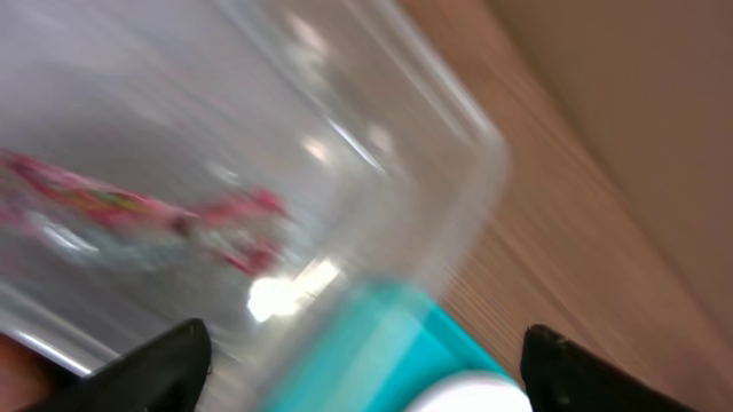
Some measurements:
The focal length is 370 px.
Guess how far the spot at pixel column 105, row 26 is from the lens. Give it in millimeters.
209 mm
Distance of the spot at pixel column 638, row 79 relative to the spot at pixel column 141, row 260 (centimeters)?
40.7 cm
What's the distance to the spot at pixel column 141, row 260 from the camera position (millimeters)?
206 mm
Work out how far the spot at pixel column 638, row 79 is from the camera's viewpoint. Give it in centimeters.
32.2 cm
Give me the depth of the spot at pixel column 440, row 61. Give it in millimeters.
325 mm
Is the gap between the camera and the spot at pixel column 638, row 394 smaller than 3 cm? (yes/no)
no
